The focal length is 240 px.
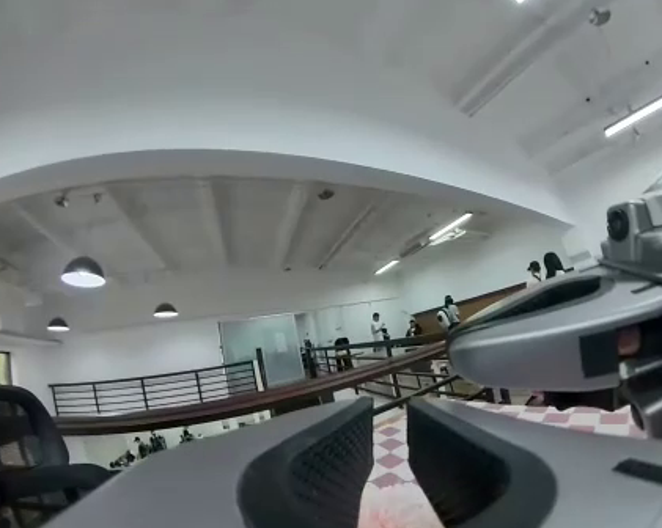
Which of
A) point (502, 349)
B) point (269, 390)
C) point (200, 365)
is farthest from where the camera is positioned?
point (200, 365)

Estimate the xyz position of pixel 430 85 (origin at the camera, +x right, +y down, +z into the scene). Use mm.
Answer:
(1067, -2162, 2315)

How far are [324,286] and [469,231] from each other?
4.352m

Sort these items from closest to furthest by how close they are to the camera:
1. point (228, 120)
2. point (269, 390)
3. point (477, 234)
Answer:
point (269, 390)
point (228, 120)
point (477, 234)

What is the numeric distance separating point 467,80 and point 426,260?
5.012 metres

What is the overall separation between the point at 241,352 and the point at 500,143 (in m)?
7.771

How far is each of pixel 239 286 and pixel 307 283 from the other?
1.913 m

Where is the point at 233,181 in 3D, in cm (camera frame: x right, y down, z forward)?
(-151.3, -126.2, 357.5)

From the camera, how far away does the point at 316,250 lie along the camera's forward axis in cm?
632.6

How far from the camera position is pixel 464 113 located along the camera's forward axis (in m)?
2.505

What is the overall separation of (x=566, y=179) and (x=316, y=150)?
4.866 metres

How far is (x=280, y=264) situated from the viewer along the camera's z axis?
6.846 meters

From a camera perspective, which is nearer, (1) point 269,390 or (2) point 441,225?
(1) point 269,390

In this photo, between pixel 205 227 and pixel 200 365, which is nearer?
pixel 205 227

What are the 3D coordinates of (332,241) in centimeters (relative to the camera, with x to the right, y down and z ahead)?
(3.2, -56.5, 589.9)

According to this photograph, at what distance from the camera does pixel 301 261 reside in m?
6.864

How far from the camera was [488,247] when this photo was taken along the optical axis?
15.992 ft

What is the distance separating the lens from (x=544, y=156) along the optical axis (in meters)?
2.943

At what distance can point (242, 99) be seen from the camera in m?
1.426

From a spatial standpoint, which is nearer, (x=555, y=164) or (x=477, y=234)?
(x=555, y=164)

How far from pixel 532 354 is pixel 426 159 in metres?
2.103

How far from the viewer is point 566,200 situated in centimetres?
310.4

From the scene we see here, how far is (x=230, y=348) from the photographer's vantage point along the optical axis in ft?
21.880
